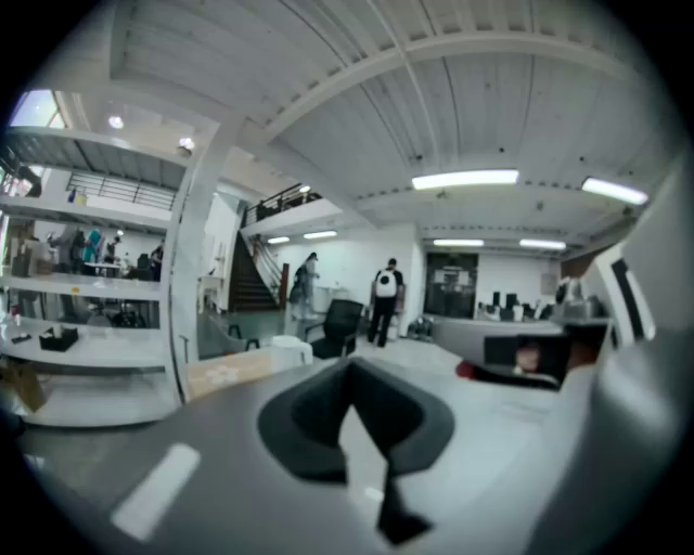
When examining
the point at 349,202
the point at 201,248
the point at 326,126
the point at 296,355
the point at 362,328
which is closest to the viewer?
the point at 296,355

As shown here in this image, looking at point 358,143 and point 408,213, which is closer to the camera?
point 358,143

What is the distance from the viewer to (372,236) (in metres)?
4.14

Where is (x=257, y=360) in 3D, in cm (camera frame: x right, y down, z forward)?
(-57.8, 52.8, 90.5)

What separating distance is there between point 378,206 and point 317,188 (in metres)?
1.16

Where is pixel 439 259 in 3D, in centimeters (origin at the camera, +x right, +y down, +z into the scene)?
(334.4, -67.7, 550.2)

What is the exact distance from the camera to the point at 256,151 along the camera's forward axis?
1.44 m

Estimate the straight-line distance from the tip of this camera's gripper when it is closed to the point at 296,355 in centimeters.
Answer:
64.3

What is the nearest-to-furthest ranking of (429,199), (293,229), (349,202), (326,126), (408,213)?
1. (326,126)
2. (429,199)
3. (349,202)
4. (408,213)
5. (293,229)

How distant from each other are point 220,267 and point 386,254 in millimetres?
3711

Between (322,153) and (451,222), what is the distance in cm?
323.5

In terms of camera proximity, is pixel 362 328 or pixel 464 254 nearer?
pixel 362 328

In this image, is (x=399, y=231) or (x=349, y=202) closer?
(x=349, y=202)

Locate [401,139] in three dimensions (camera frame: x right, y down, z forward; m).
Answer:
(0.610, -1.583, 1.482)

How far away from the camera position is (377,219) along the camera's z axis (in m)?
3.85

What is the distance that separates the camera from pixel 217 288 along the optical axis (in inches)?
109.33

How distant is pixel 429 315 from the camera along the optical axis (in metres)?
5.55

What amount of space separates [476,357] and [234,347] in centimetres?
154.1

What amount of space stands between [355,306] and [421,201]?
1.99 metres

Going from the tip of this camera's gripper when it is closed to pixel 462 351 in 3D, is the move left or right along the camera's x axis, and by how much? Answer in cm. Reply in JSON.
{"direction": "right", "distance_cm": 7.6}

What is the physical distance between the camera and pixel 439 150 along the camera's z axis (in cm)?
152.2

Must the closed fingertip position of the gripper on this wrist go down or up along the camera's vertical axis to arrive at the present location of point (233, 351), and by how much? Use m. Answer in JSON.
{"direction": "down", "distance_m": 0.559}

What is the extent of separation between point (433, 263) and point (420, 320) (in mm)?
2561

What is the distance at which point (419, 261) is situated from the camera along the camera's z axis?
13.948 ft

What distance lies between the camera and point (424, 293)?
5684 millimetres

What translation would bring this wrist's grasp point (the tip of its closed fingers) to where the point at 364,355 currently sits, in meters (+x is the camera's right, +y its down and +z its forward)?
(0.270, 1.220, 2.438)

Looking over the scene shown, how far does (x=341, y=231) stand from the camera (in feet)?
15.38
